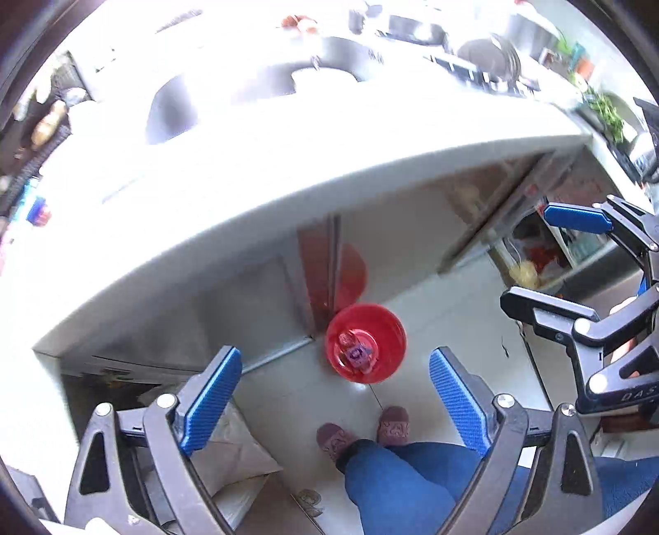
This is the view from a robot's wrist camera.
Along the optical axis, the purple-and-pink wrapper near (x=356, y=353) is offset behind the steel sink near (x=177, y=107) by 39 cm.
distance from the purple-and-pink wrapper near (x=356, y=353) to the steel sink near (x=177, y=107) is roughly 78 cm
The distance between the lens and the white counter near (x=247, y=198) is 13 cm.
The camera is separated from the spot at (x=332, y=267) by 35 cm.
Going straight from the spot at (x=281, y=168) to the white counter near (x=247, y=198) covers 3 cm.
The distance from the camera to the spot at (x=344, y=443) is 63 cm.
